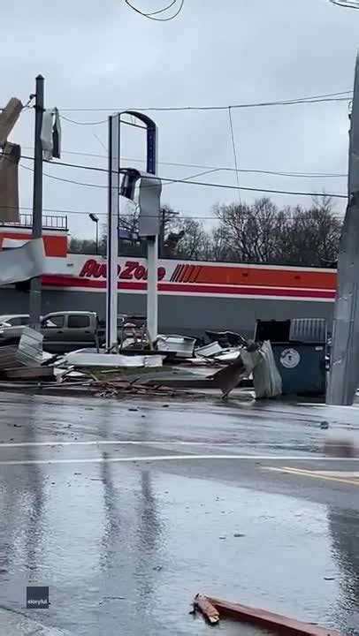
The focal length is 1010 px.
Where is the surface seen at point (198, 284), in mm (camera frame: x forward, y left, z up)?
(55656, -1053, 1836)

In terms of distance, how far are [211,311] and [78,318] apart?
52.8 ft

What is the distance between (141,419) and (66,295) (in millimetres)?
35406

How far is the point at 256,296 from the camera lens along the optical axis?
56906 millimetres

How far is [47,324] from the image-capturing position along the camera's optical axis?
133 feet

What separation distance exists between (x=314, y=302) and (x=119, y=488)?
48.9 m

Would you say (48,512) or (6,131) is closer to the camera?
(48,512)

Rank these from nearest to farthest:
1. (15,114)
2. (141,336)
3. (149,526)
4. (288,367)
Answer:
(149,526) < (288,367) < (15,114) < (141,336)

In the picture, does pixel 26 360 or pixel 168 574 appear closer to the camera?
pixel 168 574

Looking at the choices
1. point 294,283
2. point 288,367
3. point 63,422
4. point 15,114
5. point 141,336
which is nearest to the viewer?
point 63,422

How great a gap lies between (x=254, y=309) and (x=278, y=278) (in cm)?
260

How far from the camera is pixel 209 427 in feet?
55.2

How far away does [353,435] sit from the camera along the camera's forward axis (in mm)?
16281

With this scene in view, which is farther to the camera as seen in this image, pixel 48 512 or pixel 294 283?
pixel 294 283

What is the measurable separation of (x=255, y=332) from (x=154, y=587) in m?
21.5

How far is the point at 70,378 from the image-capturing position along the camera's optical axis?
88.5 ft

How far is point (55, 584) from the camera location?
21.5ft

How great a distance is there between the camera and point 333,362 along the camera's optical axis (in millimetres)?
21688

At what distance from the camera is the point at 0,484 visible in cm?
1034

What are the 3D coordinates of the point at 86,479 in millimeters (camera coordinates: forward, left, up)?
(10664, 990, -1712)

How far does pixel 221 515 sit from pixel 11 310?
43.4 metres

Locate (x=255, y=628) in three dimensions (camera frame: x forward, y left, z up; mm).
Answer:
(5672, -432, -1754)

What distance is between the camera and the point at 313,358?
81.7 feet
